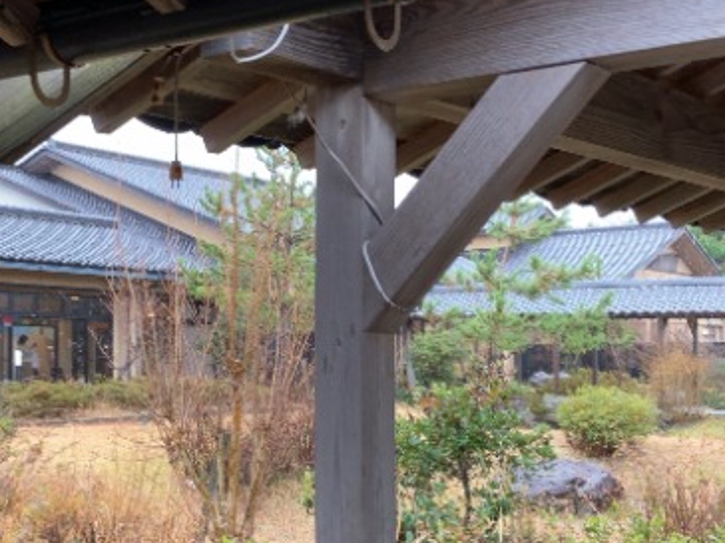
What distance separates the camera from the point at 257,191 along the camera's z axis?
869 cm

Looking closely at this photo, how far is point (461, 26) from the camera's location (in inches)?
88.1

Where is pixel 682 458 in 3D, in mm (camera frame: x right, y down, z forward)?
(3512, 2073, 12702)

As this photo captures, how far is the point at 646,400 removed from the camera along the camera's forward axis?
46.5ft

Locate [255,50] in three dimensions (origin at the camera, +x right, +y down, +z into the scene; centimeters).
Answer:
(-20, -40, 212)

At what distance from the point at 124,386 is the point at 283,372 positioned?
216 inches

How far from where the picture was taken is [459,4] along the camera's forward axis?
7.37 feet

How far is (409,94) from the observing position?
7.62 feet

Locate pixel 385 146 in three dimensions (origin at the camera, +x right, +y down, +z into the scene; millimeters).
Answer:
(45, -256, 2373)

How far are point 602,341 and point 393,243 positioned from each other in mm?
13854

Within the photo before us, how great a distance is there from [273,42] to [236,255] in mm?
5321

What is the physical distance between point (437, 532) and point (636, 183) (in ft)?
7.67

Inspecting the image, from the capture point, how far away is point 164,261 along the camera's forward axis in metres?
15.6

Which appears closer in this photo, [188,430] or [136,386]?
[188,430]

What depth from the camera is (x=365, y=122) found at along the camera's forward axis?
2.35 meters

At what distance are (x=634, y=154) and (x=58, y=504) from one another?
4650mm

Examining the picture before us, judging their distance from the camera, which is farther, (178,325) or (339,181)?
(178,325)

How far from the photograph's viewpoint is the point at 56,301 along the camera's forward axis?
1455 centimetres

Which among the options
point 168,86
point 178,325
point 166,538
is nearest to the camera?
point 168,86

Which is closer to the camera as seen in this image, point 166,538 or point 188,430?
point 166,538

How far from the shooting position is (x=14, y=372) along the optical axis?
1393 centimetres

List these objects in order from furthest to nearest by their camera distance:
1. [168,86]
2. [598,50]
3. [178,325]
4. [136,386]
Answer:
[136,386], [178,325], [168,86], [598,50]

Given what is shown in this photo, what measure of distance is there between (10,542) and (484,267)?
6.93 m
